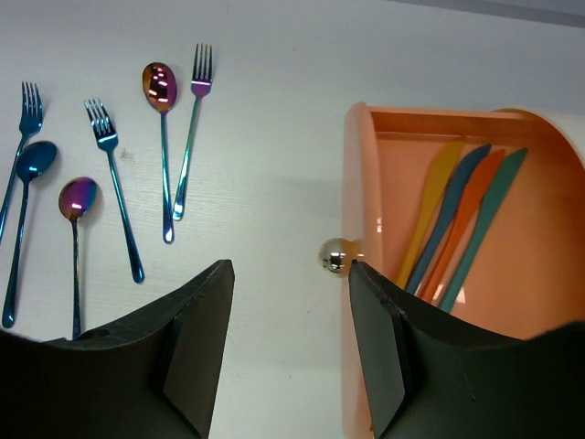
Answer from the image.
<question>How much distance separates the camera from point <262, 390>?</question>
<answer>37.2 centimeters.</answer>
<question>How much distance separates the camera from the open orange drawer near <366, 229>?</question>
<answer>16.6 centimeters.</answer>
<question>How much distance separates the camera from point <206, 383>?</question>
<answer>10.5 centimeters.</answer>
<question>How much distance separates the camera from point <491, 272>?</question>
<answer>22.8 centimeters.</answer>
